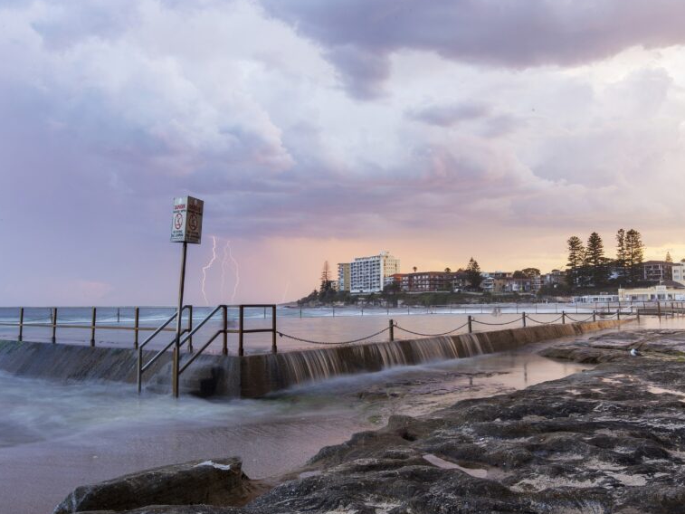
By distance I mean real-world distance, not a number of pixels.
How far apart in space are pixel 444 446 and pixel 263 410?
426cm

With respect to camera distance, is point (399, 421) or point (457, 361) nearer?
point (399, 421)

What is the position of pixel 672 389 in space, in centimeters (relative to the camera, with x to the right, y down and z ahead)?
(530, 214, 825)

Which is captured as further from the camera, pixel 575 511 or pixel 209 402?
pixel 209 402

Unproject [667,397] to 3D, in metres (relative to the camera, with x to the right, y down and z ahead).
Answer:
(4.63, 2.01, 7.32)

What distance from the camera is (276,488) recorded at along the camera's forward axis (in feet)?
13.4

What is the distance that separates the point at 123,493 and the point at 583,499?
324cm

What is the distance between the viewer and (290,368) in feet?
34.5

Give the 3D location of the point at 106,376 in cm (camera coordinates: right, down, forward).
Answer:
(-541, 276, 1178)

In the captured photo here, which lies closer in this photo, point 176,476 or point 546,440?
point 176,476

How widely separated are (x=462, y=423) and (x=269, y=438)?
254cm

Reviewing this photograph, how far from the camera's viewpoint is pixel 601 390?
318 inches

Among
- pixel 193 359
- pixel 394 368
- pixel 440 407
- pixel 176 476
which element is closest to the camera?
pixel 176 476

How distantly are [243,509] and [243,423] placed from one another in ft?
14.6

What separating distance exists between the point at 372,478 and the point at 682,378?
7.89 m

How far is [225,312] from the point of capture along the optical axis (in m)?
9.73

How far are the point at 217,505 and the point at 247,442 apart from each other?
2699 millimetres

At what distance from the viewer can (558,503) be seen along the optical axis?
3452 mm

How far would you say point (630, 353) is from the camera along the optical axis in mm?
14224

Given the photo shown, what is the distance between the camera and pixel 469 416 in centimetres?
642

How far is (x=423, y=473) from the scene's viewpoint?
407 cm

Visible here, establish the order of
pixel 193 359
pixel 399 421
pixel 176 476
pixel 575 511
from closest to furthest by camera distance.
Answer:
pixel 575 511 → pixel 176 476 → pixel 399 421 → pixel 193 359

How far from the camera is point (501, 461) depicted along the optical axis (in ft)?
15.0
